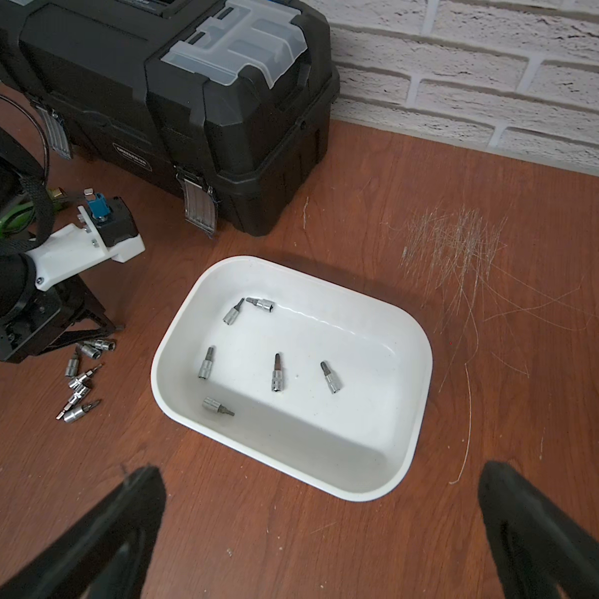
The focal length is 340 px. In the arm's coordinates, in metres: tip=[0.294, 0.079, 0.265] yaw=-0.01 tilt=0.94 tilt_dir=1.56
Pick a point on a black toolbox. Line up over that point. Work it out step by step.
Black toolbox: pixel (191, 90)
Where the gripper would land: (323, 482)
Error right in the image ≈ -0.124 m
Error up in the image ≈ 0.295 m
Image right, in the arm's axes = (cos(yaw), sin(yaw)) = (cos(-0.01), sin(-0.01)) = (1.000, -0.010)
Image up, in the arm's axes = (-sin(yaw), cos(yaw)) = (0.010, 1.000)
Move = error right * image right + error up * image up = -0.124 * (1.000, -0.010) + 0.295 * (0.010, 1.000) = (-0.121, 0.296) m
Goal = tip + move = (0.294, 0.079) + (-0.121, 0.296) = (0.173, 0.375) m
Distance to move = sqrt((-0.121)^2 + 0.296^2) = 0.320 m
Lined up to begin with (within 0.02 m)? 0.320 >= 0.02, so no
